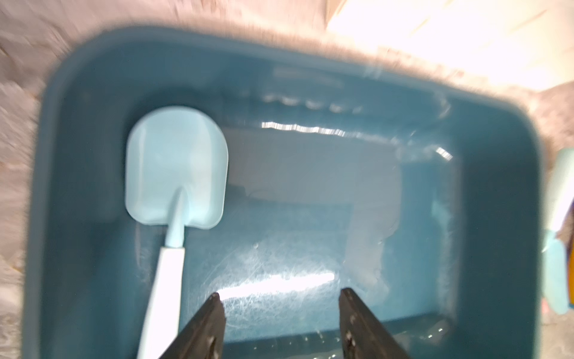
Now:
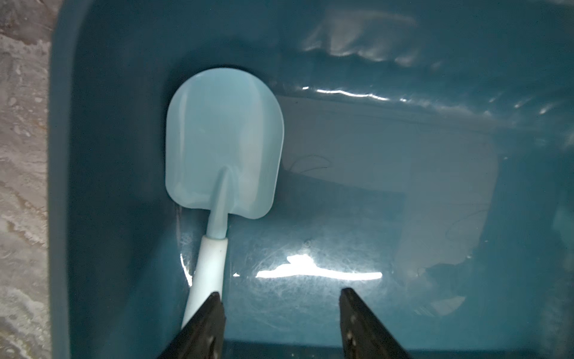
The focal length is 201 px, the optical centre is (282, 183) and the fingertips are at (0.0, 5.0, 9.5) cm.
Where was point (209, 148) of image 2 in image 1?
[166, 171]
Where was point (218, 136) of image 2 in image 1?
[174, 161]
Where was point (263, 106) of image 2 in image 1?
[210, 135]
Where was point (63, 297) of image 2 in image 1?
[35, 305]
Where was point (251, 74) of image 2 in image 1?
[199, 110]
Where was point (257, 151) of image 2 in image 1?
[208, 172]
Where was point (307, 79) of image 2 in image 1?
[246, 116]
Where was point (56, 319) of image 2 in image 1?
[27, 324]
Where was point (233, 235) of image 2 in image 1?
[189, 246]
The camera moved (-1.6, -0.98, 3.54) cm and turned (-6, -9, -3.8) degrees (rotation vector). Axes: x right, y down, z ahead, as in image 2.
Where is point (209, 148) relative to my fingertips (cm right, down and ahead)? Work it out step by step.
In image 1: (166, 171)
Lens distortion: small
Without the rotation = (166, 171) rotated by (6, 9, 3.8) degrees = (205, 145)
Disparity in x = 205 - 209 = -4 px, too small to triangulate
Depth by eye ≈ 12.8 cm
Right of the camera = (x - centre x) × depth / focal length = (209 - 282) × 12.8 / 201 = -4.6 cm
Down from the camera = (y - centre y) × depth / focal length = (148 - 183) × 12.8 / 201 = -2.2 cm
From the fingertips = (right, down, depth) - fingertips = (-4.6, -2.2, 12.8) - (0.0, 5.0, 9.5) = (-4.6, -7.2, 3.3) cm
Would closing now pinch that exact spot? no
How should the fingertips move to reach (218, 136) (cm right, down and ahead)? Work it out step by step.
In image 1: (174, 161)
Lens distortion: small
Without the rotation = (174, 161) rotated by (6, 9, 3.8) degrees = (213, 136)
Disparity in x = 213 - 218 = -5 px, too small to triangulate
Depth by eye ≈ 12.6 cm
Right of the camera = (x - centre x) × depth / focal length = (218 - 282) × 12.6 / 201 = -4.0 cm
Down from the camera = (y - centre y) × depth / focal length = (136 - 183) × 12.6 / 201 = -2.9 cm
From the fingertips = (right, down, depth) - fingertips = (-4.0, -2.9, 12.6) - (0.0, 5.0, 9.5) = (-4.0, -7.9, 3.1) cm
Would closing now pinch that exact spot? no
